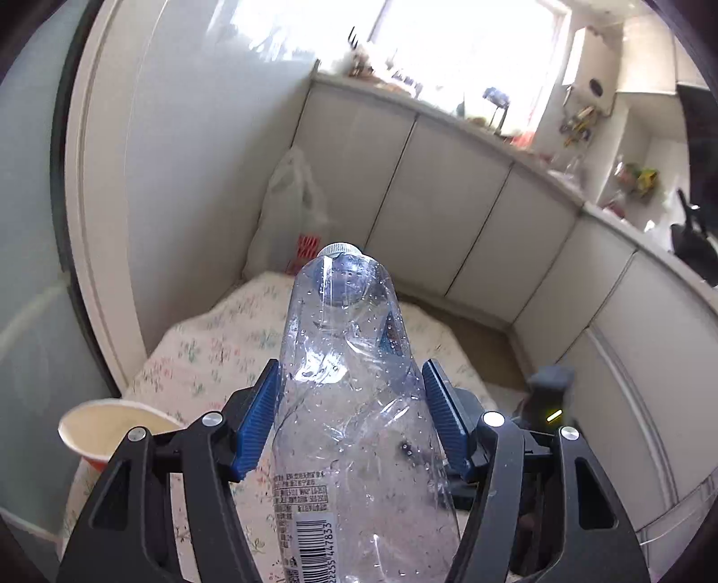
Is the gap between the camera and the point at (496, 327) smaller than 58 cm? No
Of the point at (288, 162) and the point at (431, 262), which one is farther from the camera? The point at (431, 262)
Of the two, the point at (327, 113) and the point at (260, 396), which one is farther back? The point at (327, 113)
